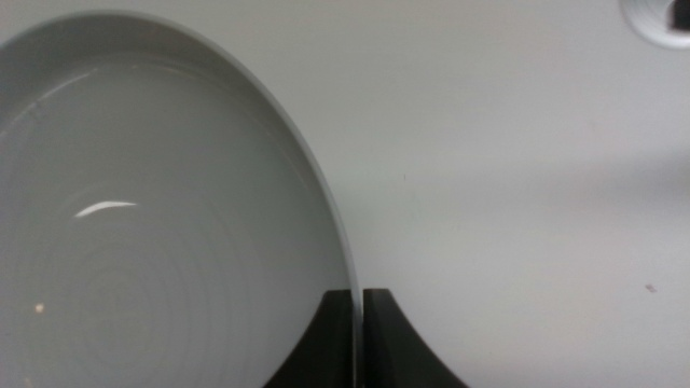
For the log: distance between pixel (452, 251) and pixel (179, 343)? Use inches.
Approximately 5.7 in
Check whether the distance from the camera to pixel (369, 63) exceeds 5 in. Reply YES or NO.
YES
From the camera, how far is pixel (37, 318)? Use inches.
Approximately 5.5 in
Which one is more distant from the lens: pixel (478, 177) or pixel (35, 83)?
Pixel (478, 177)
